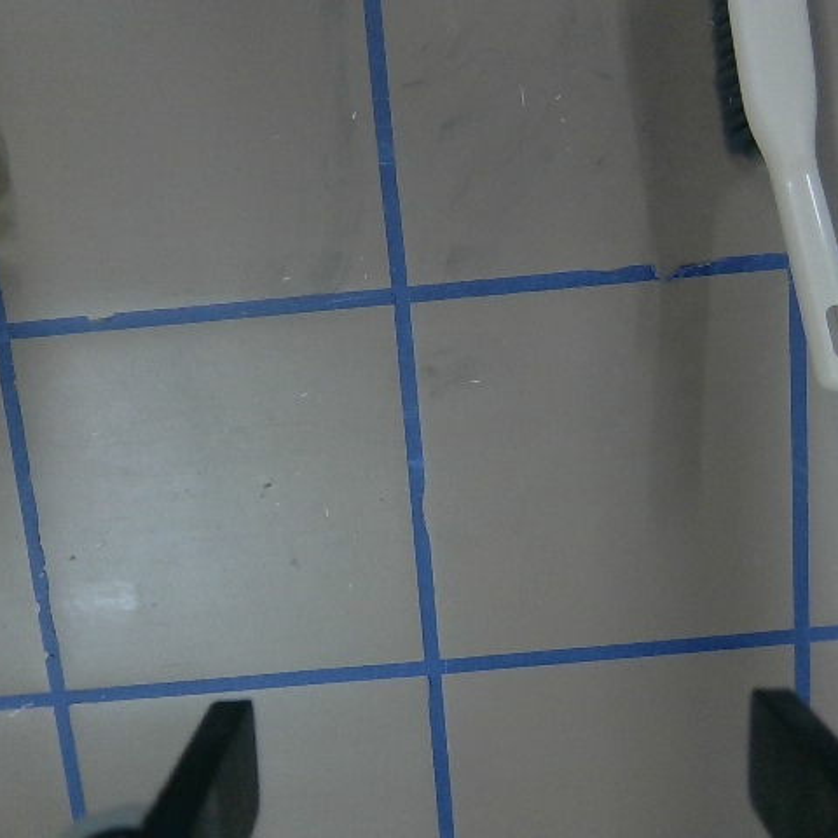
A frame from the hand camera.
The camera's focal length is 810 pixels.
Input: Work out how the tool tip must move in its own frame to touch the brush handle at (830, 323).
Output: Right: 18.7 centimeters / up: 8.1 centimeters / forward: 26.5 centimeters
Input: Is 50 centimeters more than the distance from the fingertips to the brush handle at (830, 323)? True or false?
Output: True
